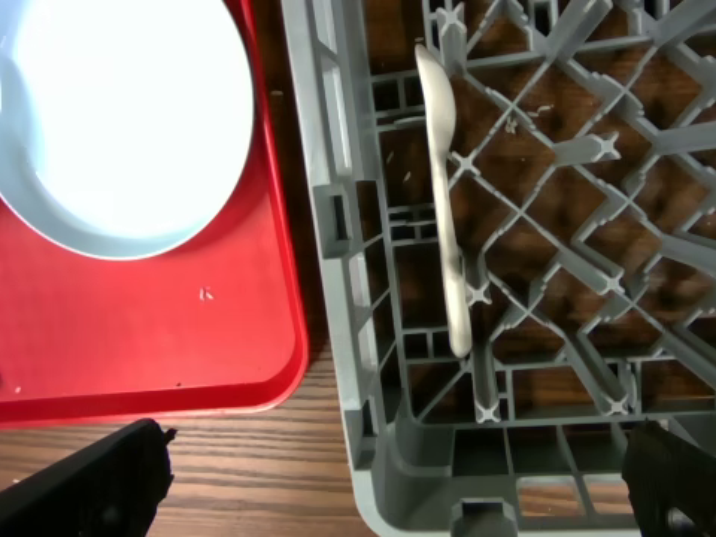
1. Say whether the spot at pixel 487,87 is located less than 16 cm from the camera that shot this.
nope
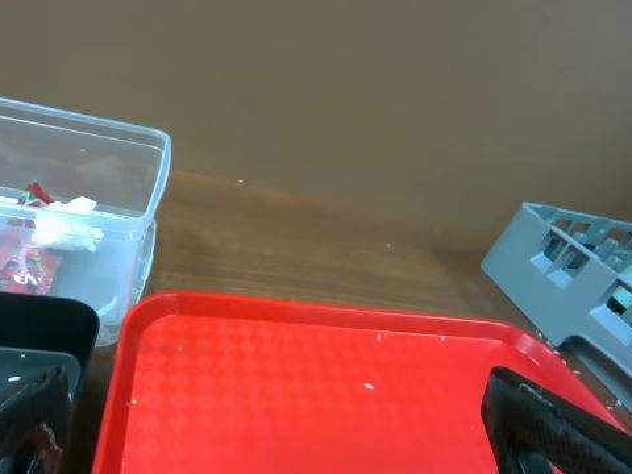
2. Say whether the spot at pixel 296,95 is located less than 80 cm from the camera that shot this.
yep
